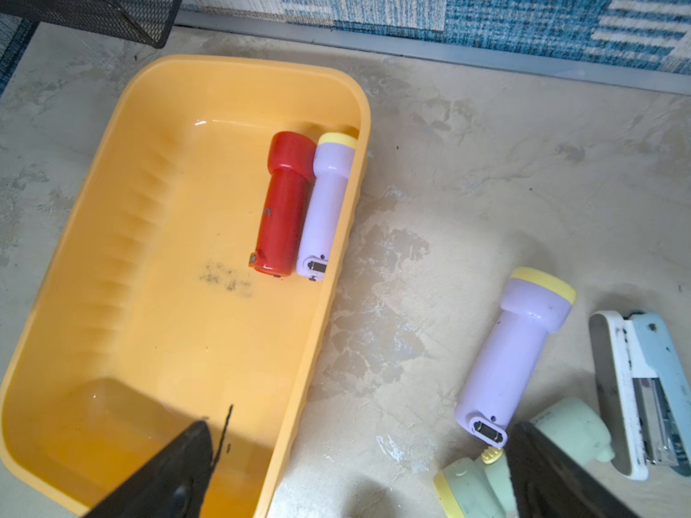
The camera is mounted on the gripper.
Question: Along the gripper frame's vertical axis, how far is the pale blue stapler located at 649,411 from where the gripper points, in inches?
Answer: 3.4 inches down

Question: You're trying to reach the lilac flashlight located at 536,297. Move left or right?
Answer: Right

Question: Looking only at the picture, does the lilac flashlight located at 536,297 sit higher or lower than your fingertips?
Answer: Higher

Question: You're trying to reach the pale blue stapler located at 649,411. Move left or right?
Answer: Right

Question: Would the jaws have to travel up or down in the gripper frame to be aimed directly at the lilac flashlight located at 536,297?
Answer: Down

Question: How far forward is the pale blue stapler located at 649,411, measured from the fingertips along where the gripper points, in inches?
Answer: About 3.4 inches

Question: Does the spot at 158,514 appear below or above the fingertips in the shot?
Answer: Below

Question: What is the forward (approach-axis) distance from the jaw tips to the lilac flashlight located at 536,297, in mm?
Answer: About 125 millimetres

